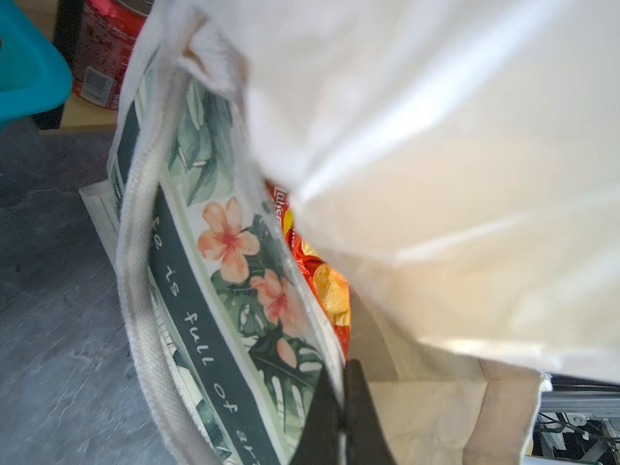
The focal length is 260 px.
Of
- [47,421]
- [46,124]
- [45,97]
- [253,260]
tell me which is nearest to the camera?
[253,260]

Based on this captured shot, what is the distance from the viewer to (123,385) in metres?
0.235

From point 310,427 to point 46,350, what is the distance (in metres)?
0.249

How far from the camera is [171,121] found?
12.2 cm

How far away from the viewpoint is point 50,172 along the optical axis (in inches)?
10.07

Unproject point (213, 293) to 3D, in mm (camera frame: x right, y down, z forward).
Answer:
(-43, 26, 124)

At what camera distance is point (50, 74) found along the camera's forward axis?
7.17 inches

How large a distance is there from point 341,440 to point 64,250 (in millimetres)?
279

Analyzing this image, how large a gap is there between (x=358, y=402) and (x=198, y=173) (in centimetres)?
10.4

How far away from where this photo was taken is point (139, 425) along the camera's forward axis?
23.2 cm

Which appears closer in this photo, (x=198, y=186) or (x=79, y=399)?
(x=198, y=186)

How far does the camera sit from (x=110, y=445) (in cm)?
21.9

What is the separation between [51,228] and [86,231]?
0.070 ft

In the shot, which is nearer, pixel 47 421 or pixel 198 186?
pixel 198 186

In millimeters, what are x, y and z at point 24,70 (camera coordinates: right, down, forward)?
(-178, -96, 182)

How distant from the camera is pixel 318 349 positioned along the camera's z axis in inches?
3.52

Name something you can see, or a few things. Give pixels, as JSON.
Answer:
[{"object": "red snack packet", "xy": [329, 290]}]

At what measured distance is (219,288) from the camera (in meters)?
0.122
